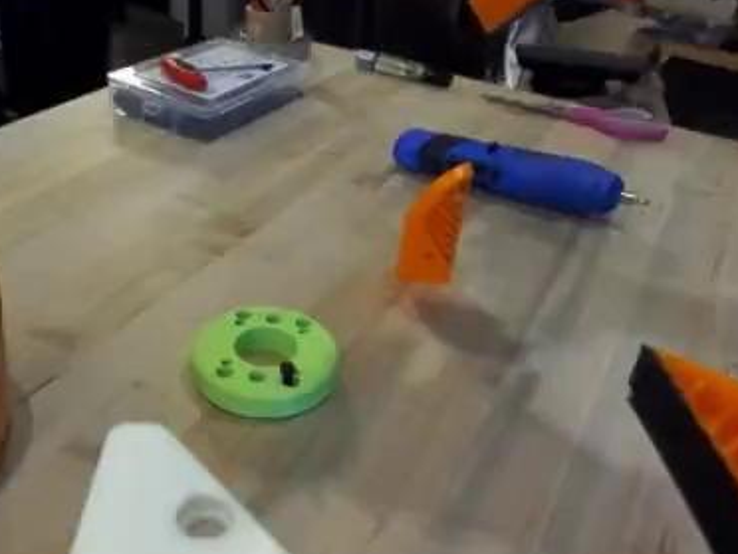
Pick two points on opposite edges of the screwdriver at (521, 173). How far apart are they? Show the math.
Actual span ~ 24.0 cm
Endpoints: (396, 144), (645, 203)
Span in pixels = sqrt((645 - 396)**2 + (203 - 144)**2) = 256 px
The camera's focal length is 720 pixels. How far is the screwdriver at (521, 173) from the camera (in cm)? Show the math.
Depth = focal length * actual span / span in pixels = 720 * 24.0 / 256 = 67.5 cm
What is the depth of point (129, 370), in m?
0.44
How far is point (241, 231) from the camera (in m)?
0.58
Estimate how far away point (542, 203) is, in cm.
64.6
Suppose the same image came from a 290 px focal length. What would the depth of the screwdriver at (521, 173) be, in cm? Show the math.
Depth = focal length * actual span / span in pixels = 290 * 24.0 / 256 = 27.2 cm
